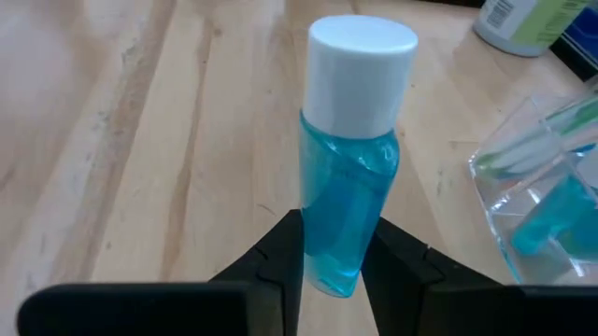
Q1. How far into the scene is the bottle near <350, 159>, counting from the camera?
A: 4.3 cm B: 6.7 cm
A1. B: 6.7 cm

Q2. Give me the depth of the station near <547, 188>.
A: 14.4 cm B: 42.1 cm C: 29.4 cm D: 20.6 cm
A2. D: 20.6 cm

Q3. Estimate the true distance between pixel <178, 200> and the station near <547, 188>.
A: 3.9 cm B: 7.3 cm C: 25.5 cm D: 13.6 cm
A3. C: 25.5 cm

Q4. Depth to pixel <407, 292>, please.
A: 1.7 cm B: 4.2 cm C: 2.7 cm D: 6.5 cm
A4. D: 6.5 cm

Q5. I'm checking: pixel <260, 277> further than 2.6 cm from the camera?
A: Yes B: No
A5. A: Yes

Q6. What is the depth value of pixel <277, 262>?
A: 6.6 cm B: 12.5 cm
A6. A: 6.6 cm

Q7. Please tell me the depth of pixel <351, 310> as seen from the camera.
A: 39.5 cm B: 18.6 cm C: 8.8 cm
A7. B: 18.6 cm

Q8. Judging from the image, how far is pixel <88, 212> from the bottle near <350, 159>?
A: 19.9 cm B: 42.8 cm C: 9.3 cm
A8. A: 19.9 cm

